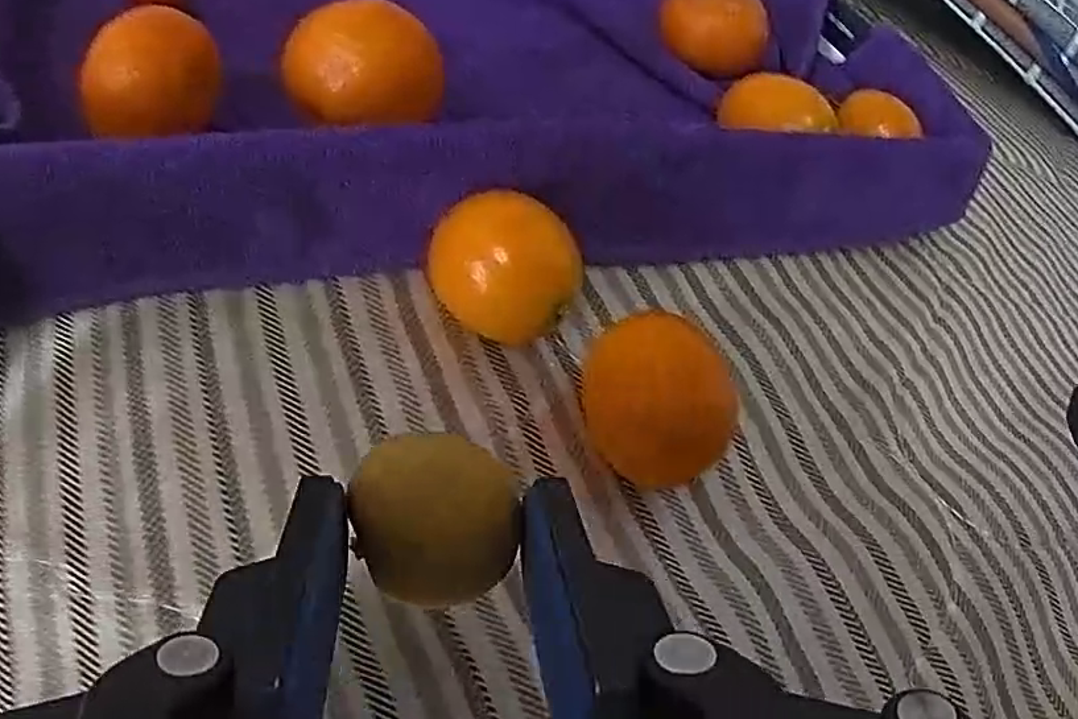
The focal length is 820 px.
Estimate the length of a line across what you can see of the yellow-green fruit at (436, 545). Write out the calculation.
Real size ≈ 2.7 cm
Edges: (431, 433), (439, 609)
Size in pixels = √((439 − 431)² + (609 − 433)²) = 176 px
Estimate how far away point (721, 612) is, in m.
0.14
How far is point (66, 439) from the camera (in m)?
0.15
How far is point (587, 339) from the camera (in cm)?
18.8
